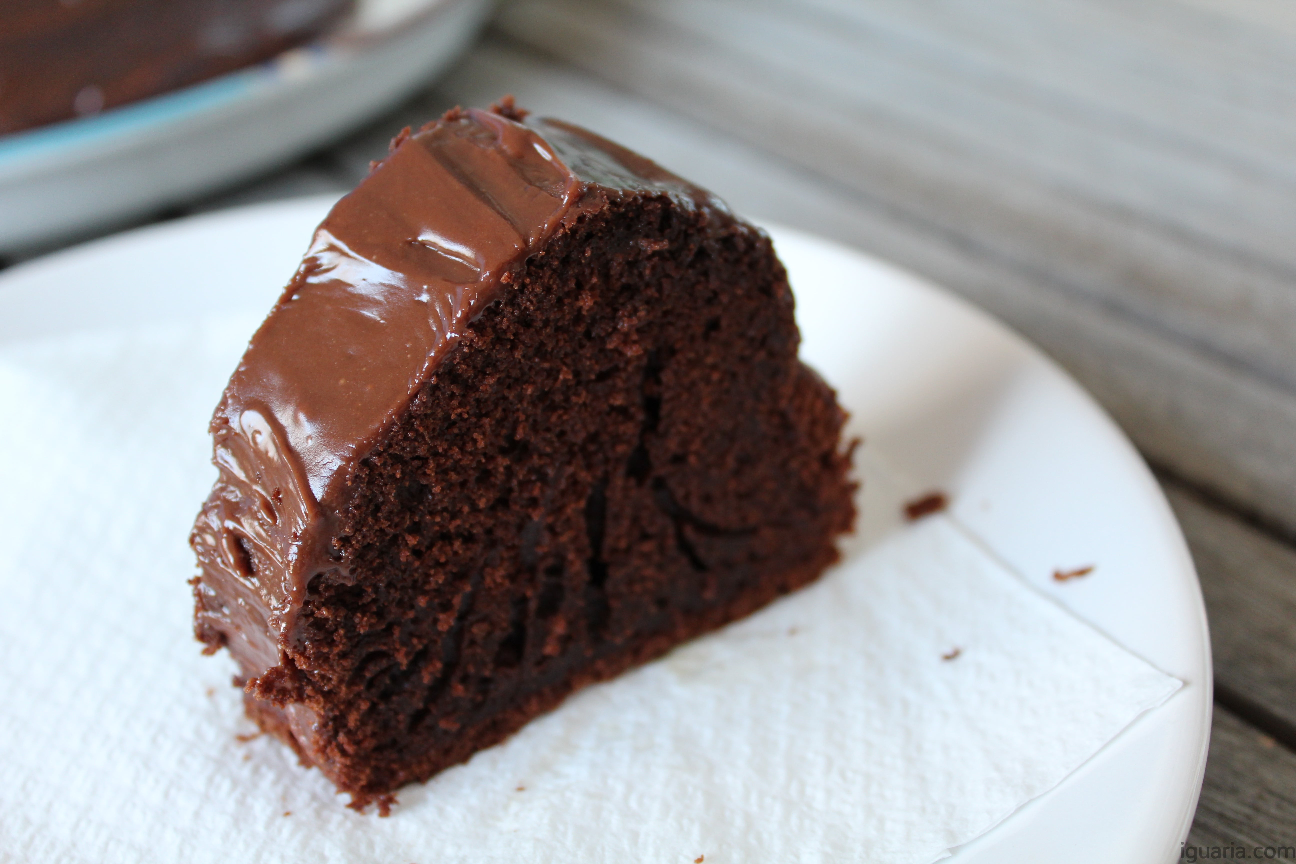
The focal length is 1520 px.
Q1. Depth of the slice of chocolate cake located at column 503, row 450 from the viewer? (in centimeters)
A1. 20.8 centimetres

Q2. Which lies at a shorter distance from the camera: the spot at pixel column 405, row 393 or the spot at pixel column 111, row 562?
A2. The spot at pixel column 405, row 393

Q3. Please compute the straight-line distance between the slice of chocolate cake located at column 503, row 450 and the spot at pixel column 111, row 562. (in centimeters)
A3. 7.6 centimetres

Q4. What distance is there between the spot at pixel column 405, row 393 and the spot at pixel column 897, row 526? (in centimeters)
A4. 9.2 centimetres

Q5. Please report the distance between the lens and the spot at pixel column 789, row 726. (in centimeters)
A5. 21.4 centimetres

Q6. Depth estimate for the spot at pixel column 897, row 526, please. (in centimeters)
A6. 24.5 centimetres

